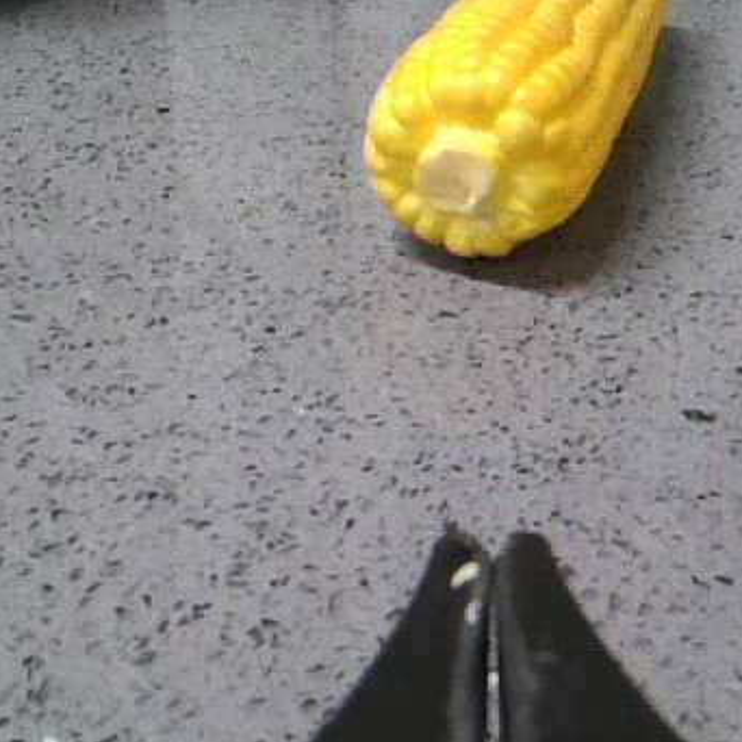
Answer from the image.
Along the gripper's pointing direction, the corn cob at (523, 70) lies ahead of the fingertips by 11 centimetres.
